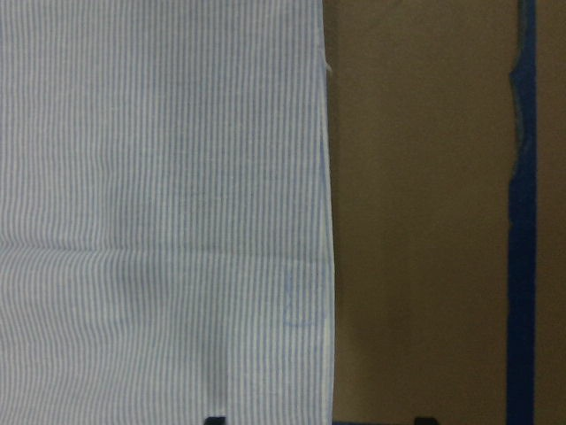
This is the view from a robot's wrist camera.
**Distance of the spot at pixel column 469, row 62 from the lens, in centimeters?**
15.8 cm

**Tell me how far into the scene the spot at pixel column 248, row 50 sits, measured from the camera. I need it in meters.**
0.169 m

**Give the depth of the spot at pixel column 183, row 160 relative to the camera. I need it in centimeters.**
17.2 cm

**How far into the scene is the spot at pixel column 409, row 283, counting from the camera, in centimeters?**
16.2 cm

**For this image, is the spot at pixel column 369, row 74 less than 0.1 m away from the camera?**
no

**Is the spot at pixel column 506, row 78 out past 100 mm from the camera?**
yes

